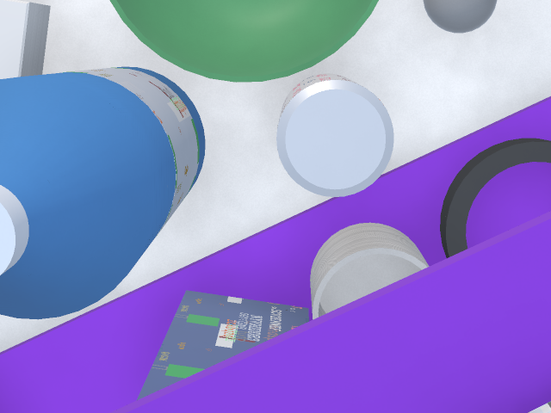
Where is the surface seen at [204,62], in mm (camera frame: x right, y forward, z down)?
(-37, 568, -76)

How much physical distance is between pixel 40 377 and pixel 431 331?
1.095 feet

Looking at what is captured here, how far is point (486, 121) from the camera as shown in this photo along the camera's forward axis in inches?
24.10

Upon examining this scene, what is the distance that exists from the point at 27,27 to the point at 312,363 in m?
0.285

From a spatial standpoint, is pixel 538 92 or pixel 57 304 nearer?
pixel 57 304

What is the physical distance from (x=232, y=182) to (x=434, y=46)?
138 millimetres

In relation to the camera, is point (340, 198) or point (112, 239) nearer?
point (112, 239)

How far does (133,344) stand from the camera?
0.624m

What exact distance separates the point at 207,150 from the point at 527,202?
7.25 inches

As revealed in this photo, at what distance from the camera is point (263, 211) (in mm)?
622

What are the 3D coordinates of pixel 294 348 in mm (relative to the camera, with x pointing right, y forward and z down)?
(6, 361, 48)

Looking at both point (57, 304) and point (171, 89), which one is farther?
point (171, 89)

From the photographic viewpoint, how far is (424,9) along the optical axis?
60.4cm

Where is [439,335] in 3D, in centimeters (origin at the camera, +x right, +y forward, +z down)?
(5.5, 35.9, 4.3)

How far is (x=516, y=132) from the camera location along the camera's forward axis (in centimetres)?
60.3

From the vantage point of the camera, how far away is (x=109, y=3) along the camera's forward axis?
0.606 meters

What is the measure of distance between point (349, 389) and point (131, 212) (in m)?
0.097

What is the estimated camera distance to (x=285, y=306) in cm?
61.4

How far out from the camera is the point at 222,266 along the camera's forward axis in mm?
617

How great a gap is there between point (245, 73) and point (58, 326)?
19.0cm

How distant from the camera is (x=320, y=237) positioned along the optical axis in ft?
2.013
